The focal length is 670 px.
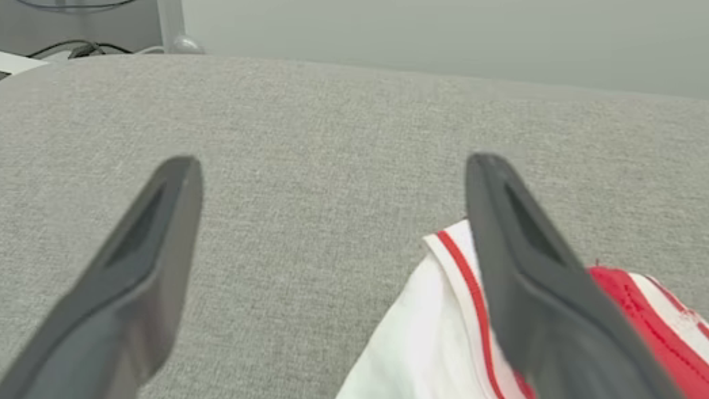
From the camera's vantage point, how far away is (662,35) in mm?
621

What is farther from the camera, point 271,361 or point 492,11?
point 492,11

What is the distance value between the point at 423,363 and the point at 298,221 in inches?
4.38

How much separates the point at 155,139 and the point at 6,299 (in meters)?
0.124

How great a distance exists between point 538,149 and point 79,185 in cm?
23.9

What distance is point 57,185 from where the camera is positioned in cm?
32.8

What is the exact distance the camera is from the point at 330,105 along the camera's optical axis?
39.2 centimetres

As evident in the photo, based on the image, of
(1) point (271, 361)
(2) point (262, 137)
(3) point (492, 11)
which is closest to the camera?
(1) point (271, 361)

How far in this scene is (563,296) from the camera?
81 millimetres

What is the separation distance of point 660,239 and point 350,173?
14.3cm

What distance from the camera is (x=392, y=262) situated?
284 mm

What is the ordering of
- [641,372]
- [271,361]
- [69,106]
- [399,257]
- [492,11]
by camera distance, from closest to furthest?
[641,372], [271,361], [399,257], [69,106], [492,11]

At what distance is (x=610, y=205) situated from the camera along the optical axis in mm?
318

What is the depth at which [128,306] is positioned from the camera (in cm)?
7.6

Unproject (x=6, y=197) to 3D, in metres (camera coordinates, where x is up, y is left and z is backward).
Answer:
(0.001, 0.176, -0.322)

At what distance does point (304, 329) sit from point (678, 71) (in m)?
0.532

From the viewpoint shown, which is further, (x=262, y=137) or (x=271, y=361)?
(x=262, y=137)

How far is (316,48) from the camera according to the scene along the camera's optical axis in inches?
27.68

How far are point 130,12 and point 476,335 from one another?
53.89 inches

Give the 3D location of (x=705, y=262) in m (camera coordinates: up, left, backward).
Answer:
(-0.026, -0.146, -0.289)

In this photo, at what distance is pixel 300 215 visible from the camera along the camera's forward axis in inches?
12.09

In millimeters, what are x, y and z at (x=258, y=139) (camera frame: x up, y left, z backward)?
(34, 53, -358)
